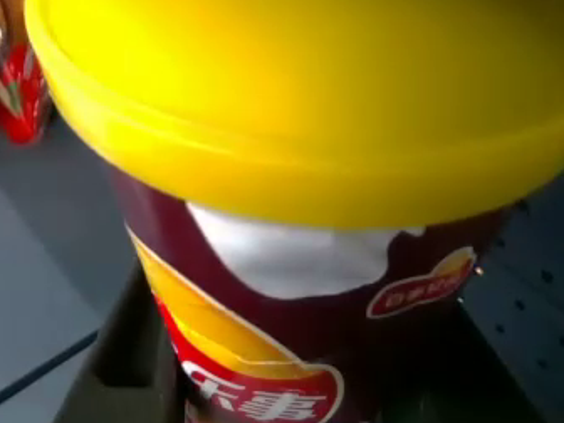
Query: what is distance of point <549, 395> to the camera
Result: It's about 29.4 cm away.
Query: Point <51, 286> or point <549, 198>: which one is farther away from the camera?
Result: Point <51, 286>, by depth.
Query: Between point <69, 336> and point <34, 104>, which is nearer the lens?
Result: Looks like point <69, 336>.
